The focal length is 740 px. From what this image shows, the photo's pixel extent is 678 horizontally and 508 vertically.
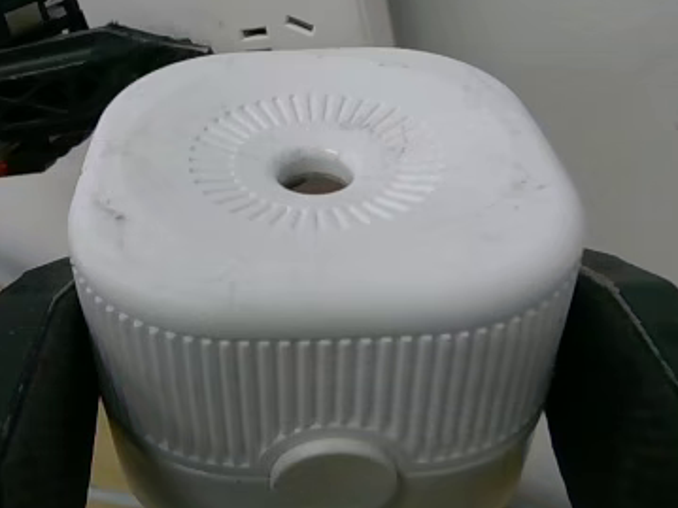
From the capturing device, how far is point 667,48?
192 millimetres

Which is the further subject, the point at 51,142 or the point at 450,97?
the point at 51,142

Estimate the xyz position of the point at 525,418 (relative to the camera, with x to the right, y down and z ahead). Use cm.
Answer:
(2.0, 1.8, 8.4)

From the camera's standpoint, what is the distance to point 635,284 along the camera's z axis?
0.084m

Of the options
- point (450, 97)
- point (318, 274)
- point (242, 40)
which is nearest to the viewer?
point (318, 274)

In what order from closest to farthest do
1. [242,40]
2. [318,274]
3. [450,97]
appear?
[318,274]
[450,97]
[242,40]

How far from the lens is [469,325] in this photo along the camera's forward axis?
7.0 cm

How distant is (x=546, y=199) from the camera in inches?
3.11

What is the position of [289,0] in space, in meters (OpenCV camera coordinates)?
(-0.012, -0.064, 0.181)

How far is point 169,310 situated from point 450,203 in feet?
0.103

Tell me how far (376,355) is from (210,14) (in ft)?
0.480

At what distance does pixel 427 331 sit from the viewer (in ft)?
0.227

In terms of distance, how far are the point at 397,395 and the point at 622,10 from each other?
15.6 centimetres

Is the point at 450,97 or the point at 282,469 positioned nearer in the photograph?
the point at 282,469

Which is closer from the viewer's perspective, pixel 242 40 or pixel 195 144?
pixel 195 144

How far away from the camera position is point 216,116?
9.3 centimetres

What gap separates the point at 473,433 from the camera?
79mm

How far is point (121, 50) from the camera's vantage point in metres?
0.186

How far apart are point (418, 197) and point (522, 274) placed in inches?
0.57

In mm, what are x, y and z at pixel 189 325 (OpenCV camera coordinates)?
(-14, 7, 67)

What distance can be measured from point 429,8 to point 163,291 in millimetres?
169

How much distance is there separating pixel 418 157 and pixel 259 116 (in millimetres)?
22

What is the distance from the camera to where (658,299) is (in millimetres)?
81
